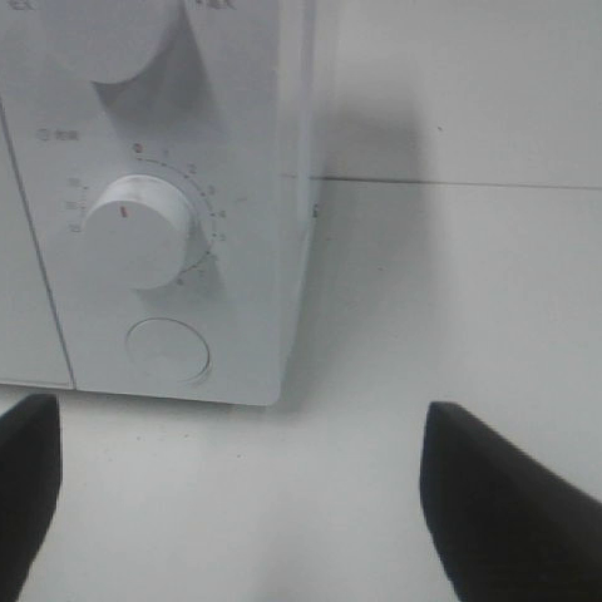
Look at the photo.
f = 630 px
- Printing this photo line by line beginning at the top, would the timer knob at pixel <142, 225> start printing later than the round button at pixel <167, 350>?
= no
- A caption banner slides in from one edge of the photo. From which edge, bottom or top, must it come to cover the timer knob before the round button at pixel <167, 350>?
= top
